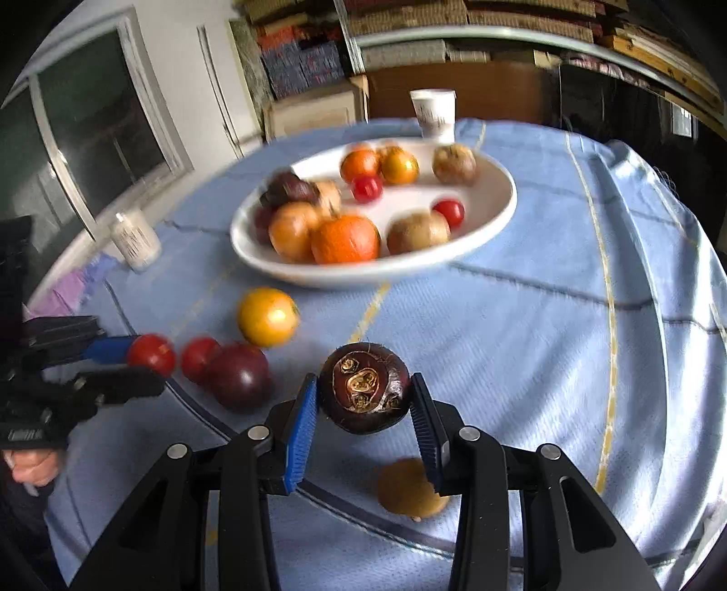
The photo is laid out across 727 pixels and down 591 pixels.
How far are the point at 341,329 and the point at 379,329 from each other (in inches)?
0.94

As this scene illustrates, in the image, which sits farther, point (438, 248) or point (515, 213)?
point (515, 213)

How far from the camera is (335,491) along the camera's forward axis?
0.112 metres

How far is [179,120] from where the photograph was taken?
920mm

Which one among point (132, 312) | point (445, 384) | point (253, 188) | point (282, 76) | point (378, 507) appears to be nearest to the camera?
point (378, 507)

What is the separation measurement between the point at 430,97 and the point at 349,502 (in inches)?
18.62

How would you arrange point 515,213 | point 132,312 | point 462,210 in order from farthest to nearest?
point 132,312
point 515,213
point 462,210

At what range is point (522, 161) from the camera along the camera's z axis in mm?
297

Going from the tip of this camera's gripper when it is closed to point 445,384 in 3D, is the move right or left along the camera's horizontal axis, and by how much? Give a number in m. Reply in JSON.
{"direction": "right", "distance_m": 0.040}

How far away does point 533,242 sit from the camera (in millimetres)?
191

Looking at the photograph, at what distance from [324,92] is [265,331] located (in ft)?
4.744

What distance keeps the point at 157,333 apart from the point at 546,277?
0.335 metres

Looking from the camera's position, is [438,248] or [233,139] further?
[233,139]

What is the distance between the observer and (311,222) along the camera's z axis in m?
0.188

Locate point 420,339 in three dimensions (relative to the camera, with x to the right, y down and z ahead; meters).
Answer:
(0.032, 0.017, 0.159)

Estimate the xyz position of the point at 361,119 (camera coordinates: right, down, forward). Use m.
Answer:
(-0.017, -0.888, 1.086)

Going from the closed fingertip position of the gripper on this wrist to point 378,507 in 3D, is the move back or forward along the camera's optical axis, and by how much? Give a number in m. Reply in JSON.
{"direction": "back", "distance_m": 0.026}

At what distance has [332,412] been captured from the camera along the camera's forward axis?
0.108 metres

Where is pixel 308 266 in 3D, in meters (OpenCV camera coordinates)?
(-0.041, -0.032, 0.198)

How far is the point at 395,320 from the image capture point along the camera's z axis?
171 mm

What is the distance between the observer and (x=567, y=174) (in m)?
0.259

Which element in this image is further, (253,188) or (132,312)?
(253,188)

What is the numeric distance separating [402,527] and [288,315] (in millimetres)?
129

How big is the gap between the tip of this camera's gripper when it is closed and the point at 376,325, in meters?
0.051

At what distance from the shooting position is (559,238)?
0.188 metres

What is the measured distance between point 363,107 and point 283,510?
1.395m

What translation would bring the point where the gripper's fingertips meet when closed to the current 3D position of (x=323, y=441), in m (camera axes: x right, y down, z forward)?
(-0.022, 0.030, 0.001)
